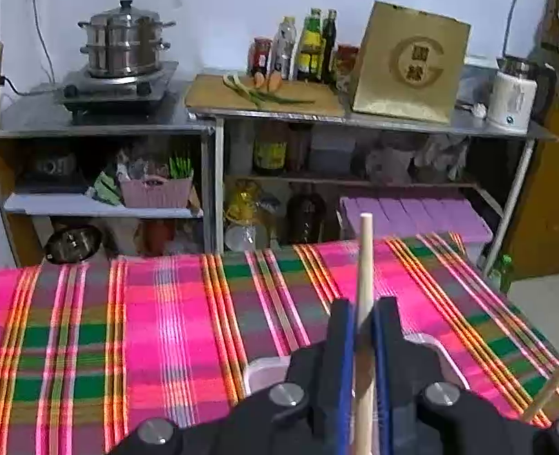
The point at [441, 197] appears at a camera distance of 161 cm.
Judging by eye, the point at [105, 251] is 150 cm from the camera.
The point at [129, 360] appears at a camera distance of 43 cm.
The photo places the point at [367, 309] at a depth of 12 cm.
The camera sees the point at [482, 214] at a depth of 153 cm.
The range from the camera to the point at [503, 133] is 116 cm.
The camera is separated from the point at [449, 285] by 57 cm.
